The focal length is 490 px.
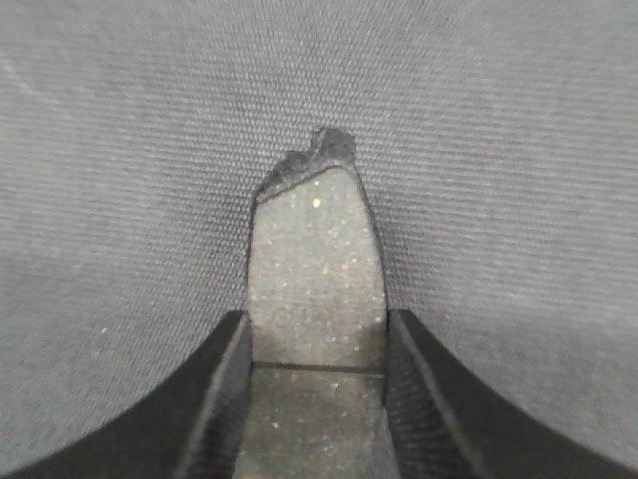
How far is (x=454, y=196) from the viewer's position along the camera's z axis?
0.542 ft

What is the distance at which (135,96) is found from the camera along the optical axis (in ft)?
0.579

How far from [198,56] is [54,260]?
0.092m

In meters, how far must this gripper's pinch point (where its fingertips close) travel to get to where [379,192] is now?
0.065

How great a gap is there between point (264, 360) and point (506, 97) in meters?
0.115

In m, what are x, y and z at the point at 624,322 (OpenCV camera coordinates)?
(0.073, 0.024, 0.118)

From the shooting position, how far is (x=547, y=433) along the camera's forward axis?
0.069m

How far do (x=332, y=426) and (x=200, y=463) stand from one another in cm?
5.1

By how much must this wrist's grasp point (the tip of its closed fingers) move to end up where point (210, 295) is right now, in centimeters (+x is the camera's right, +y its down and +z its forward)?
(-3.9, -0.4, 5.6)

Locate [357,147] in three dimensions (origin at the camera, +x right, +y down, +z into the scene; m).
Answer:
(0.013, -0.026, 0.167)

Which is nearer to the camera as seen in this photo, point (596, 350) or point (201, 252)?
point (596, 350)

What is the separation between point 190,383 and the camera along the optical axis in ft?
0.271

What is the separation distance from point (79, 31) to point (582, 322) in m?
0.200

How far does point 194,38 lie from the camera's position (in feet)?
0.568

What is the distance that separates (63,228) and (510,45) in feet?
0.552

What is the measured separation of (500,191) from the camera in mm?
164

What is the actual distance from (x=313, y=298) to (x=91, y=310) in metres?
0.106

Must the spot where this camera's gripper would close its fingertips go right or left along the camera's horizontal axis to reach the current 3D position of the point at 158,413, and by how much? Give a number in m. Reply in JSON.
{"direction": "left", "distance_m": 0.024}

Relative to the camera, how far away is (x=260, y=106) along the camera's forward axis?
0.172 metres

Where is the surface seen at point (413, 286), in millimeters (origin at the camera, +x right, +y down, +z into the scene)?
(32, 22, 167)

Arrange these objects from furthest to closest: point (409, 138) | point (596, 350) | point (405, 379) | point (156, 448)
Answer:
point (409, 138) → point (596, 350) → point (405, 379) → point (156, 448)

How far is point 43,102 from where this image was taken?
18.0cm

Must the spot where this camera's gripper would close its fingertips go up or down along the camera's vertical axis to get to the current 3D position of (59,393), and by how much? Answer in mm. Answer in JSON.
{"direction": "down", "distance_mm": 33}

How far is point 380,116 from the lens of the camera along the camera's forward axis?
0.167 metres

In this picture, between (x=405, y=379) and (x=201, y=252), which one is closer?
(x=405, y=379)

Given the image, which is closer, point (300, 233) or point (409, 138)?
point (300, 233)

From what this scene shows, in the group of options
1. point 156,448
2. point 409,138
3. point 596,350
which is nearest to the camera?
point 156,448
